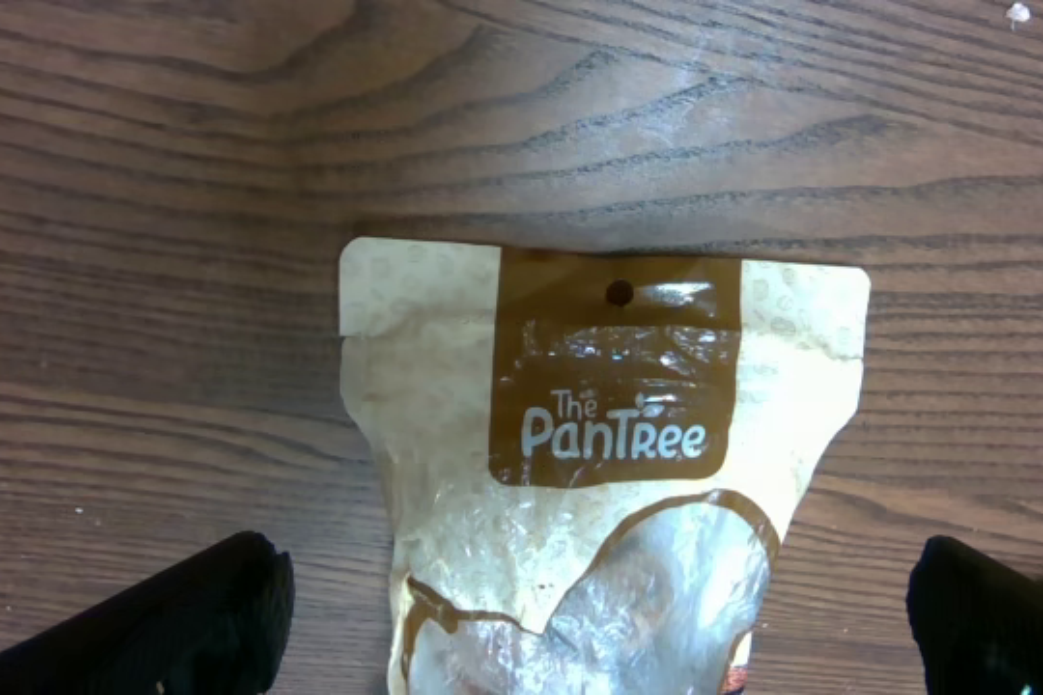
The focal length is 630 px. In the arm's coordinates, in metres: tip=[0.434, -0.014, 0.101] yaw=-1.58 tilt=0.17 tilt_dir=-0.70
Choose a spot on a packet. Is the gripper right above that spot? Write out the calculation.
Packet: pixel (601, 402)
Where the gripper would land: (545, 377)
Error right in the picture ≈ 0.015 m
Error up in the picture ≈ -0.007 m
Picture right, in the arm's axes = (cos(yaw), sin(yaw)) = (cos(-1.58), sin(-1.58)) = (-0.009, -1.000)
Picture up, in the arm's axes = (-sin(yaw), cos(yaw)) = (1.000, -0.009)
Move = error right * picture right + error up * picture up = 0.015 * (-0.009, -1.000) + (-0.007) * (1.000, -0.009) = (-0.007, -0.015) m
Target = tip + move = (0.434, -0.014) + (-0.007, -0.015) = (0.427, -0.029) m
Length of the move = sqrt((-0.007)^2 + (-0.015)^2) = 0.017 m
Lined up (within 0.02 m)? 0.017 < 0.02, so yes
